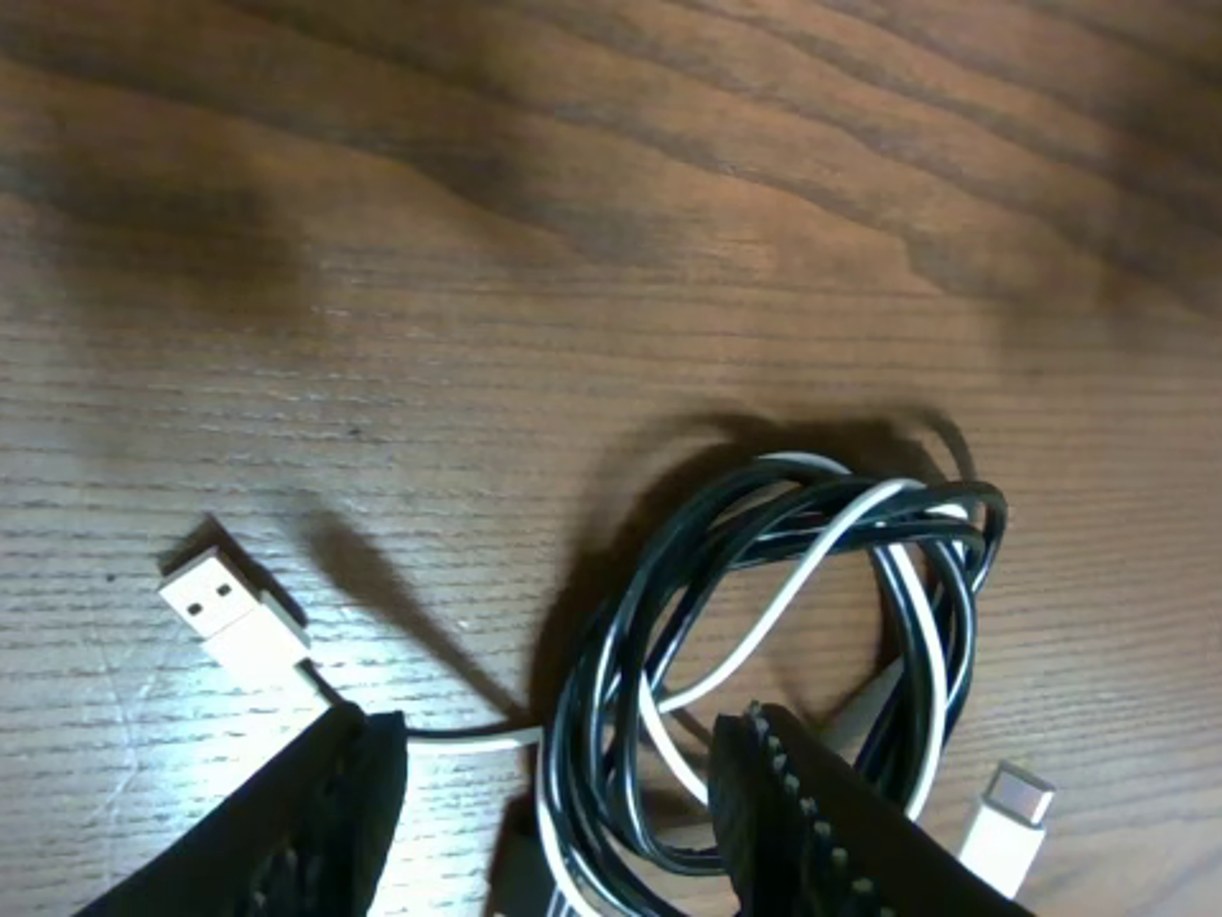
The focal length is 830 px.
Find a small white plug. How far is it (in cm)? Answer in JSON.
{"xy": [258, 640], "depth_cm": 15.2}
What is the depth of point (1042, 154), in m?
0.190
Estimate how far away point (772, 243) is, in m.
0.171
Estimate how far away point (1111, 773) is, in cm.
26.7
